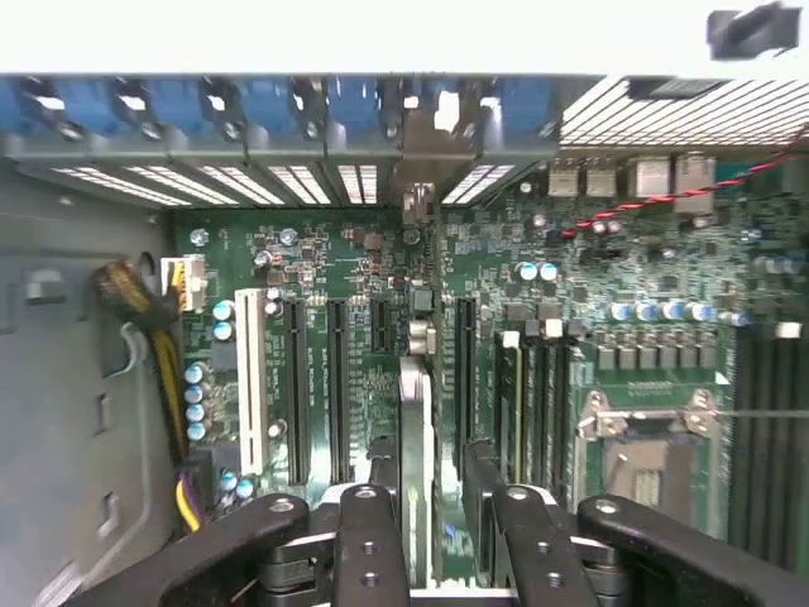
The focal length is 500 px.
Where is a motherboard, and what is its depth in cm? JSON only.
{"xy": [577, 328], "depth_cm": 23.1}
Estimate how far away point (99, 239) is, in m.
0.18
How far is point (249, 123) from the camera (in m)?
0.13
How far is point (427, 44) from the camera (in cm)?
8.8
